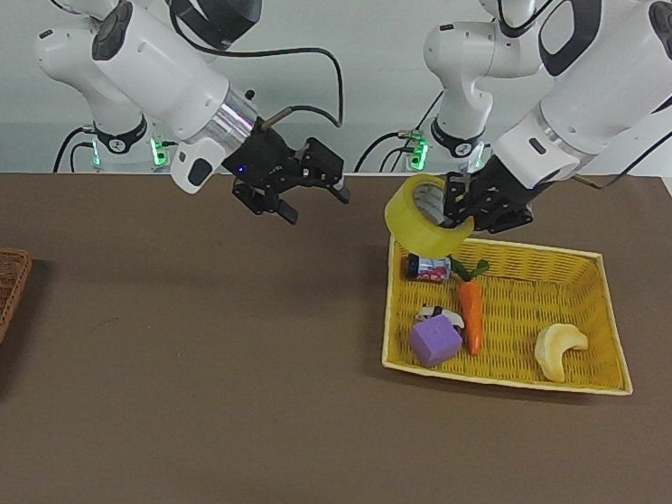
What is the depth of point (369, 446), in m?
0.885
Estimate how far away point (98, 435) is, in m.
0.888
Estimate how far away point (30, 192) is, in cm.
120.5
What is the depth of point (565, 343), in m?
0.948
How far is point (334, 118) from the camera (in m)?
1.906
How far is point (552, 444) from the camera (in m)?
0.888
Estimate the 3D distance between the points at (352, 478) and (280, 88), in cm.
132.7
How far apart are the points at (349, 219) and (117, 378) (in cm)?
56.5
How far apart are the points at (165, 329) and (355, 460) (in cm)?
40.3
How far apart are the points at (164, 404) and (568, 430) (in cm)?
66.4
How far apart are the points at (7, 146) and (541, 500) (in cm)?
192.8
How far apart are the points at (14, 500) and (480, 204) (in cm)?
78.8
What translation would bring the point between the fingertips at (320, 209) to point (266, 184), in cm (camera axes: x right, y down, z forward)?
-7.3, -2.4, -5.4
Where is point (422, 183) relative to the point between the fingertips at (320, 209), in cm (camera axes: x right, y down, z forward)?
14.1, -3.5, 0.3
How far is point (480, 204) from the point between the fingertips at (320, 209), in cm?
20.7
